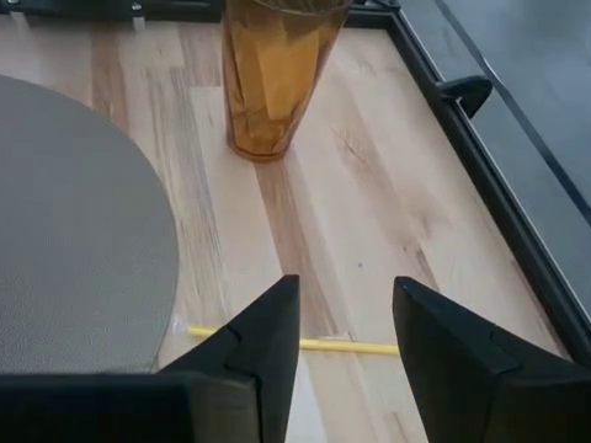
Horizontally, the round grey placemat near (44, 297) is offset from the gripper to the left.
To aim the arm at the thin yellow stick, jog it 1.0 centimetres left and 13.8 centimetres down.
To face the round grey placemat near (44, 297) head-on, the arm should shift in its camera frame down.
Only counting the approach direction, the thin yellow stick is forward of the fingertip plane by 15.9 centimetres.
